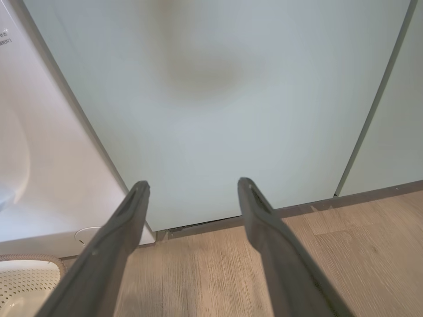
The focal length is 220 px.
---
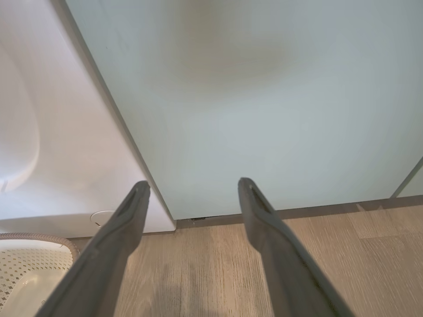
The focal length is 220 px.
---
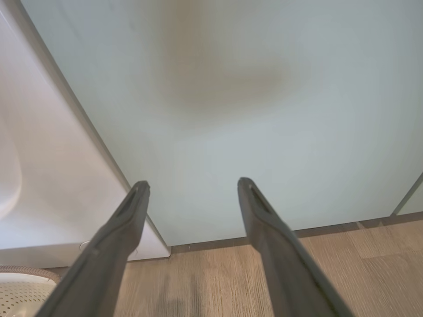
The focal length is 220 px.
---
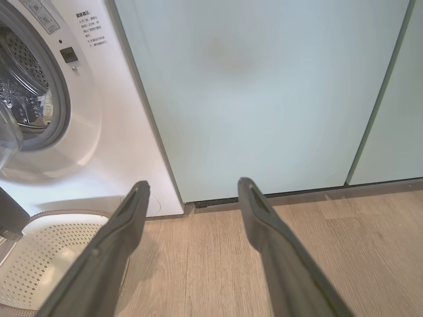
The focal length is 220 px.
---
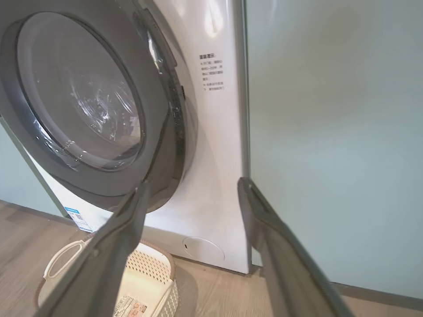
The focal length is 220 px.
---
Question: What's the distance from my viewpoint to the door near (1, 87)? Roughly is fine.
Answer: 41 cm

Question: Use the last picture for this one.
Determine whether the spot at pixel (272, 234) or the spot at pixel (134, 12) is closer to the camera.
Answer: the spot at pixel (272, 234)

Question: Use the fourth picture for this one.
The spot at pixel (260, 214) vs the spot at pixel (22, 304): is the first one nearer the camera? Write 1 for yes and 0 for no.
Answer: 1

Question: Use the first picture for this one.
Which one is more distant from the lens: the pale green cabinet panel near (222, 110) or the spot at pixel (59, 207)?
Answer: the spot at pixel (59, 207)

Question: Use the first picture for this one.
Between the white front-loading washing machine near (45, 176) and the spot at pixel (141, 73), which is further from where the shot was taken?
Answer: the white front-loading washing machine near (45, 176)

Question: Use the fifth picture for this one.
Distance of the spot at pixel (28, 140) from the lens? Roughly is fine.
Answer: 47 cm

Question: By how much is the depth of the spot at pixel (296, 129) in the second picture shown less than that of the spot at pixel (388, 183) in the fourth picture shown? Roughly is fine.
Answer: 31 cm

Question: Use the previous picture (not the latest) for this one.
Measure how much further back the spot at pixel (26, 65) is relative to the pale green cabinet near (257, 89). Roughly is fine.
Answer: 26 cm

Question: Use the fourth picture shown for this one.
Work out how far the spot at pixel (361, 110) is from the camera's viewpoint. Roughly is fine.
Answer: 43 cm

